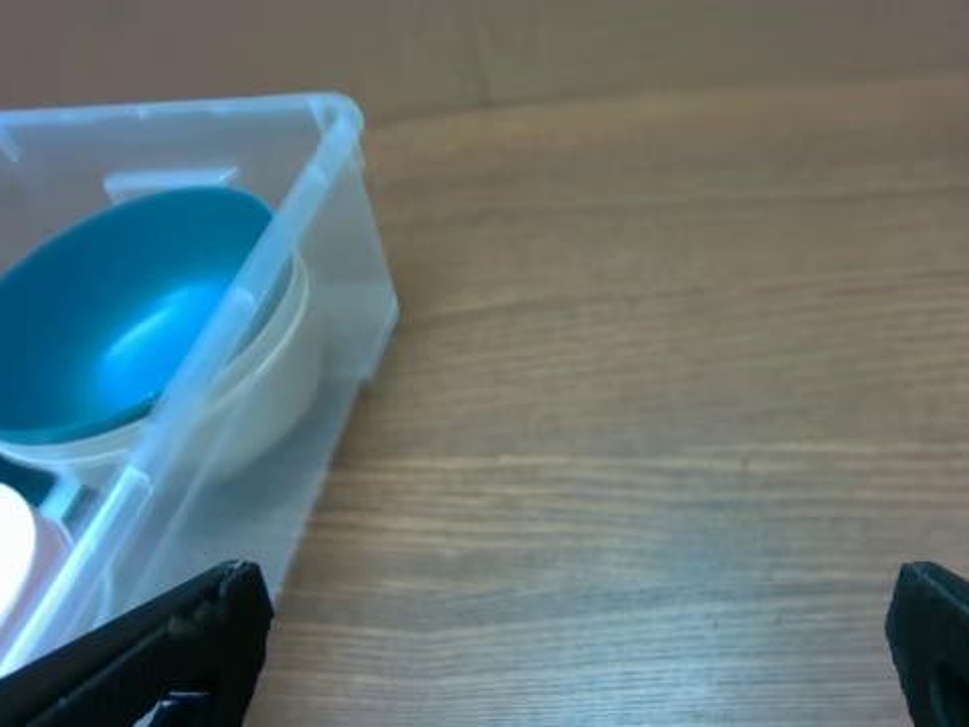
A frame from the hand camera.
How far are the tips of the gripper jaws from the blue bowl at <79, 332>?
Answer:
about 0.388 metres
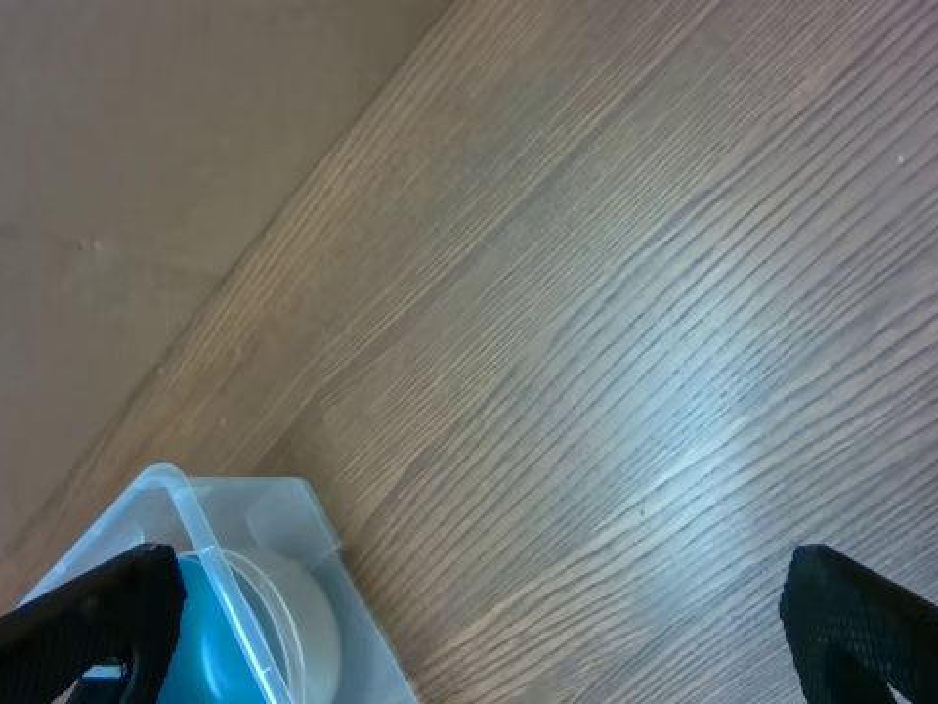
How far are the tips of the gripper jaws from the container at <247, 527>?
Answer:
about 0.431 metres
